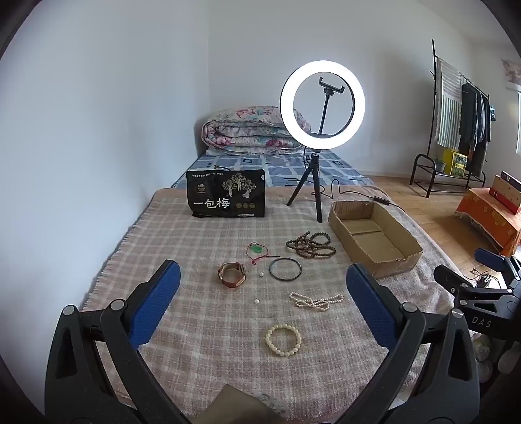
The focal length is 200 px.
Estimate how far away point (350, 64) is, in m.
1.435
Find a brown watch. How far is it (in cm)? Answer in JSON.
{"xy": [232, 275], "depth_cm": 40.8}
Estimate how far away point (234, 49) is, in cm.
136.7
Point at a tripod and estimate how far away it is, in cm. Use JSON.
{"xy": [316, 176], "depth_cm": 59.1}
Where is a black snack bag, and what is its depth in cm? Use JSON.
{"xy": [226, 194], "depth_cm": 59.0}
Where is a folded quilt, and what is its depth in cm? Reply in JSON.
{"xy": [247, 130], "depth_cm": 128.3}
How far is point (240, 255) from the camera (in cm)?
46.5
